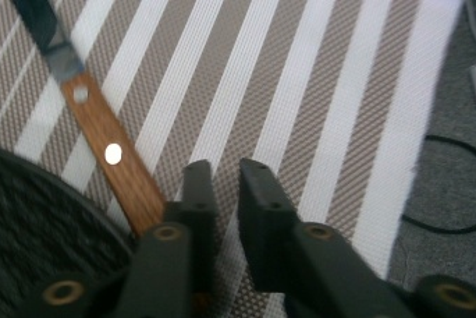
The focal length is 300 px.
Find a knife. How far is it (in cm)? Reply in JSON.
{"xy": [131, 183], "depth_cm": 9.1}
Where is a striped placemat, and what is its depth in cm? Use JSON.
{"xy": [287, 82], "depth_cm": 12.4}
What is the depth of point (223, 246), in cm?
11.3
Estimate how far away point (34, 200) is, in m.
0.096
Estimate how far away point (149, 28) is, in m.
0.129
